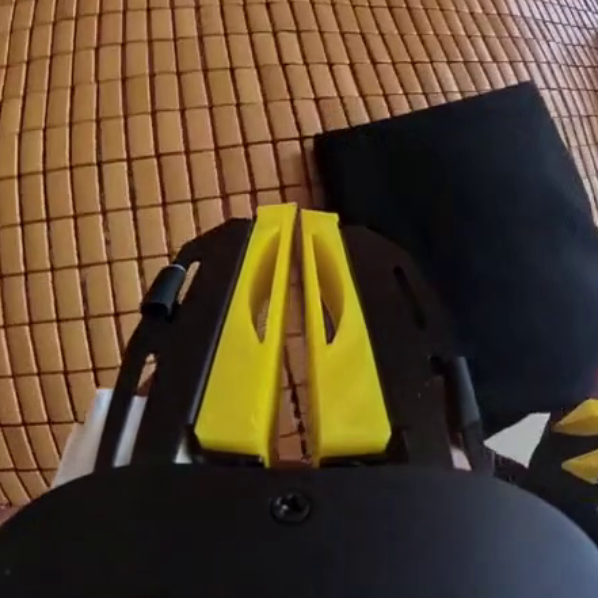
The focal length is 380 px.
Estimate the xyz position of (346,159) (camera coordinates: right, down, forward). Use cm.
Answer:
(4.3, -12.3, 32.3)

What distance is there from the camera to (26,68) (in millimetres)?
267

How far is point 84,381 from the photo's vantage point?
290mm

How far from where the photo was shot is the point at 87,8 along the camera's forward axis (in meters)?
0.272

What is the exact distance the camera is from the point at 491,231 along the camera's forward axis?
34.7 cm

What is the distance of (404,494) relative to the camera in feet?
0.180

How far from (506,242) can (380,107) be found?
0.611 feet

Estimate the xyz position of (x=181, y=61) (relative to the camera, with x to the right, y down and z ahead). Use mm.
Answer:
(-113, -214, 298)

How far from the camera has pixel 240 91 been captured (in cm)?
30.9

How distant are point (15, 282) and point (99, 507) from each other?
0.307m

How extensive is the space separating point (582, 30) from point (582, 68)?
100 mm

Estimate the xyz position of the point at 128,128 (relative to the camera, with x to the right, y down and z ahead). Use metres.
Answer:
(-0.150, -0.140, 0.287)

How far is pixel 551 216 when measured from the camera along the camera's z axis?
358mm

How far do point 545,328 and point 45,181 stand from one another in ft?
1.636

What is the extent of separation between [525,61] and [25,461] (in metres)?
0.712

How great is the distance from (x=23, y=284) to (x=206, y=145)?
19.8 cm

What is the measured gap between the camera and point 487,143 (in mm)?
343

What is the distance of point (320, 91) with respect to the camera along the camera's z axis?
0.326 meters
